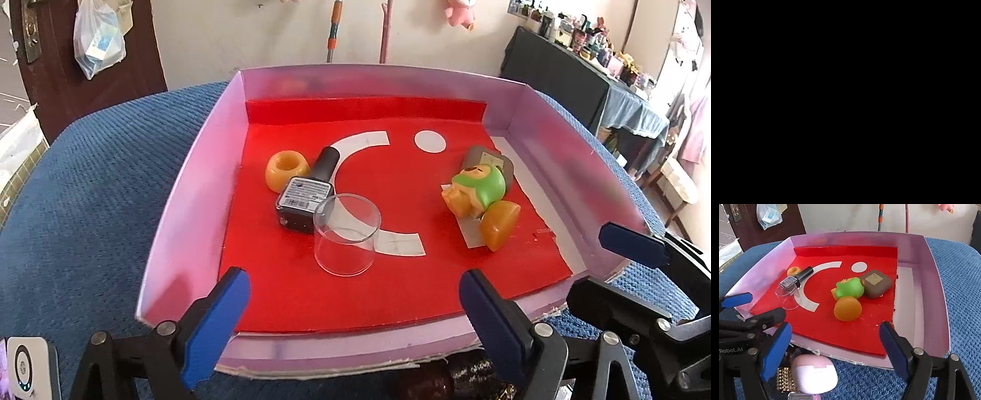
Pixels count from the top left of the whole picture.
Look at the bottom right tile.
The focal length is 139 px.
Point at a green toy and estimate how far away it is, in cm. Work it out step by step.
Pixel: (849, 288)
Opposite edges: (833, 292), (863, 286)
Apparent size = sqrt((863 - 833)**2 + (292 - 286)**2) = 31 px
True size ~ 4.4 cm
Depth = focal length * true size / apparent size = 139 * 4.4 / 31 = 19.7 cm
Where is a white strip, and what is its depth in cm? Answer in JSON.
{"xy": [916, 310], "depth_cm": 17.9}
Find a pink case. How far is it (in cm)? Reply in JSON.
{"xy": [814, 374], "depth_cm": 11.5}
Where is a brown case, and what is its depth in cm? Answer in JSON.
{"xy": [876, 283], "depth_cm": 20.9}
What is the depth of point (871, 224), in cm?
118.0
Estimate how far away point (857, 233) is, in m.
0.26
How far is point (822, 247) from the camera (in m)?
0.32
